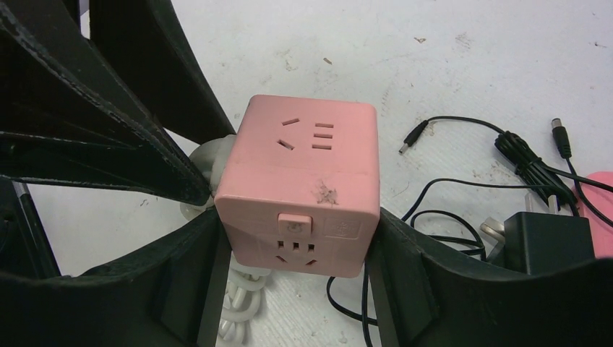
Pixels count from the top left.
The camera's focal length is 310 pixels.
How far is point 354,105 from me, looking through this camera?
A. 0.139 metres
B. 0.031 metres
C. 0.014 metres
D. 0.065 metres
A. 0.139 metres
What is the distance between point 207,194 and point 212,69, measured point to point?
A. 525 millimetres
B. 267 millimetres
B. 267 millimetres
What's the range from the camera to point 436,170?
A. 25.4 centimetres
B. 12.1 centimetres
A. 25.4 centimetres
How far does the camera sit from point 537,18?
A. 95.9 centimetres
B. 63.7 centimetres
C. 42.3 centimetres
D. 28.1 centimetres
D. 28.1 centimetres
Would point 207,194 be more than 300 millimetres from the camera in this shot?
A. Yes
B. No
B. No
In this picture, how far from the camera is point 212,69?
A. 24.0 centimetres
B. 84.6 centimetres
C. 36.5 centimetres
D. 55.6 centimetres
C. 36.5 centimetres
